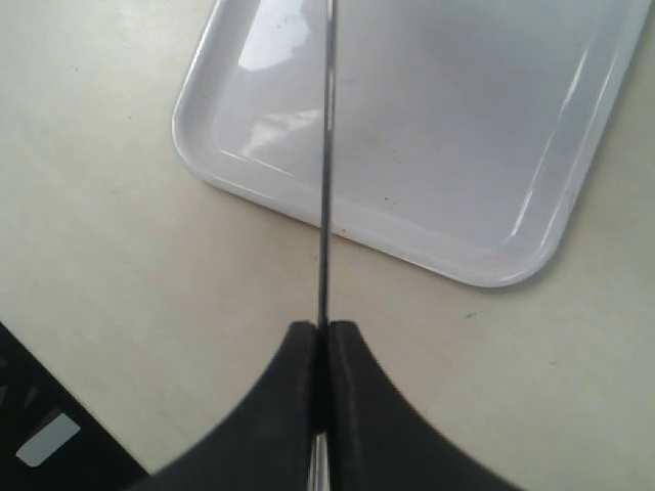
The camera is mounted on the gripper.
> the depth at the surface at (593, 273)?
It's roughly 8.6 inches from the lens.
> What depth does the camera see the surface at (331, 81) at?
Approximately 9.7 inches.
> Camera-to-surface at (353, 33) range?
It's 9.8 inches away.
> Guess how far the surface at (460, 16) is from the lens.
Estimated at 9.4 inches.
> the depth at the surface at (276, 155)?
It's about 9.8 inches away.
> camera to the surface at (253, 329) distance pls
Maybe 9.6 inches.
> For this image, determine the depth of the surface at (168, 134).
The depth is 10.3 inches.
